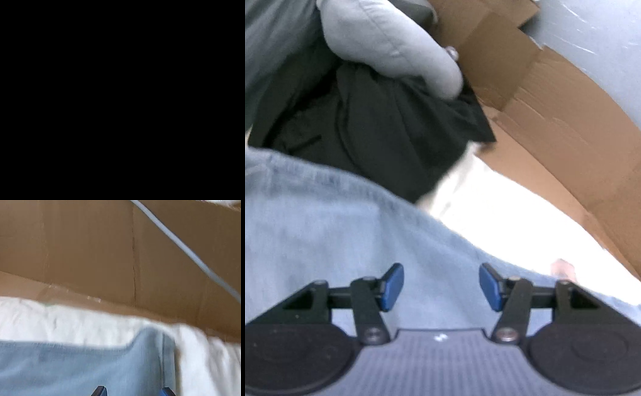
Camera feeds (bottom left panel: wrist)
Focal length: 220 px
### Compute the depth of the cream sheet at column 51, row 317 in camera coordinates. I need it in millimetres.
roughly 378 millimetres

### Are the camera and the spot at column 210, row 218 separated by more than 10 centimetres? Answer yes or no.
yes

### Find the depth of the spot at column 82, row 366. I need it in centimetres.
roughly 28.7 centimetres

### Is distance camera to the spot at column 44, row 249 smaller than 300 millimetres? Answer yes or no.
no

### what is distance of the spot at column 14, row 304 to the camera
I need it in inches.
roughly 16.2 inches

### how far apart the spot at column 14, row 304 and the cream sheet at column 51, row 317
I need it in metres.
roughly 0.103 metres

